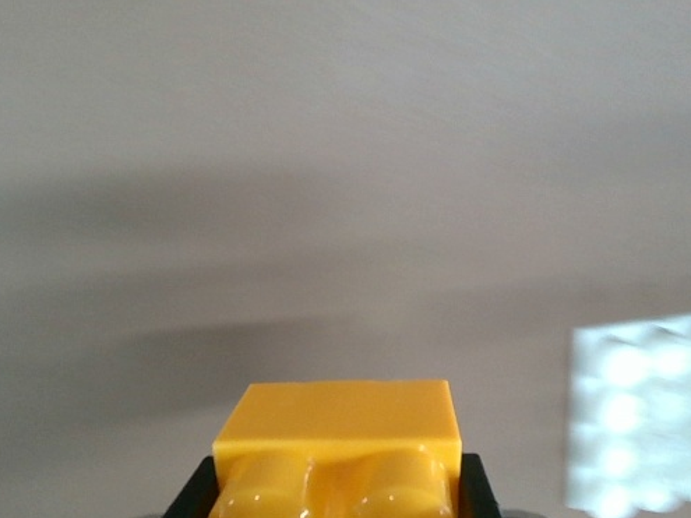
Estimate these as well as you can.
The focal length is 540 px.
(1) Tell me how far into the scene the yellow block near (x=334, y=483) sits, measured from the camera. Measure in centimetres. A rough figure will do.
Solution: roughly 14 centimetres
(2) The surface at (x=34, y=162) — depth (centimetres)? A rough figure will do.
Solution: roughly 26 centimetres
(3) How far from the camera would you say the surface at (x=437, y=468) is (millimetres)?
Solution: roughly 130 millimetres
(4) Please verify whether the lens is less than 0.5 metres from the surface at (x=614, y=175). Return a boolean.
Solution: true
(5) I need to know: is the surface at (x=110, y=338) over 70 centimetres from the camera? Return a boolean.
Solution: false
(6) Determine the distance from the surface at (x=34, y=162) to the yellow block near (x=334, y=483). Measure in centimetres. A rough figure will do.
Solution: roughly 21 centimetres
